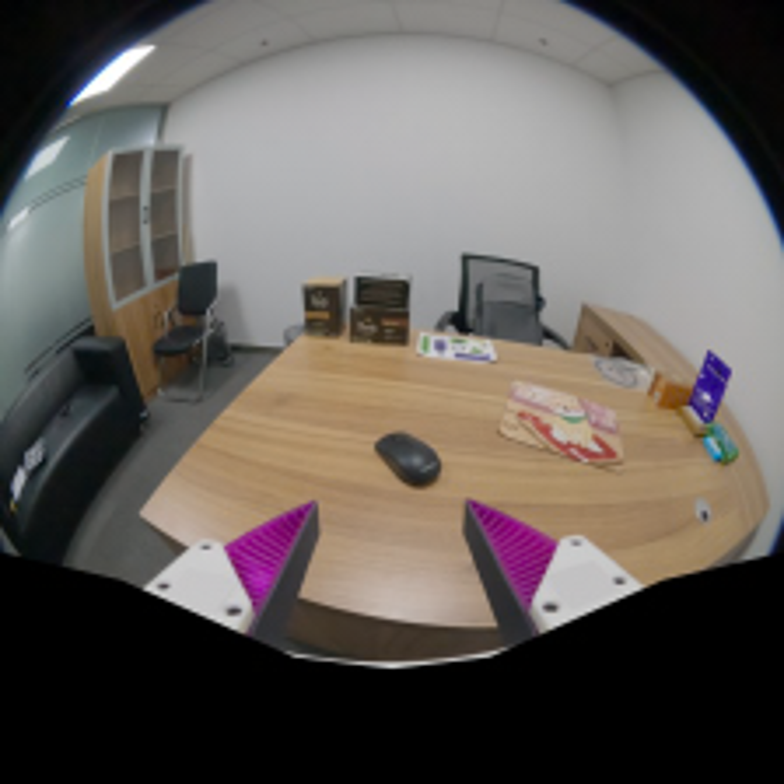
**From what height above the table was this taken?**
13.2 in.

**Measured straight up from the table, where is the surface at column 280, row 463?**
0.0 in.

